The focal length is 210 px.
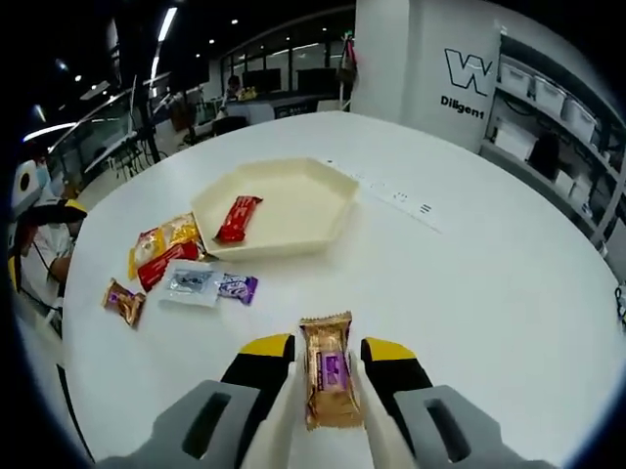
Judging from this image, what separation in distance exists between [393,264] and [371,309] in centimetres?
6.0

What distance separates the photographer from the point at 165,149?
293.3cm

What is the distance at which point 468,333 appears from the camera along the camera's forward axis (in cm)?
14.5

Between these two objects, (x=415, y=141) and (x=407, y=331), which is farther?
(x=415, y=141)

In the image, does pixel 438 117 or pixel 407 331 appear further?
pixel 438 117

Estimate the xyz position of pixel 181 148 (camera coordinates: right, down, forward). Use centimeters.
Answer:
(-284.6, -191.2, 304.6)

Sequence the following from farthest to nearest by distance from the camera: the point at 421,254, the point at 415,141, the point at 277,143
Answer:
the point at 415,141, the point at 277,143, the point at 421,254

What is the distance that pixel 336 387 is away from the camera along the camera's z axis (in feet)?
0.352

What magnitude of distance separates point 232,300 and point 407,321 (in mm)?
157

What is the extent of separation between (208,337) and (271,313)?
0.062m

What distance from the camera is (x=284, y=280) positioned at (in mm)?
190

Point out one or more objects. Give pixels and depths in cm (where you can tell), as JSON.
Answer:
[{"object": "crinkly brown snack packet", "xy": [329, 383], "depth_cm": 10.9}, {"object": "glossy white table", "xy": [509, 293]}]

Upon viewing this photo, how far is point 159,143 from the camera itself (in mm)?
2744

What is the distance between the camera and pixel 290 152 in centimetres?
42.7

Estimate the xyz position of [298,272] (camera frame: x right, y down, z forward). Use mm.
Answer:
(-25, 27, 197)

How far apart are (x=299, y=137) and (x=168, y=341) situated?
55.1 cm

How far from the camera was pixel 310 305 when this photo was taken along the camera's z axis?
0.173 metres

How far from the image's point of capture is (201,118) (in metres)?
3.364
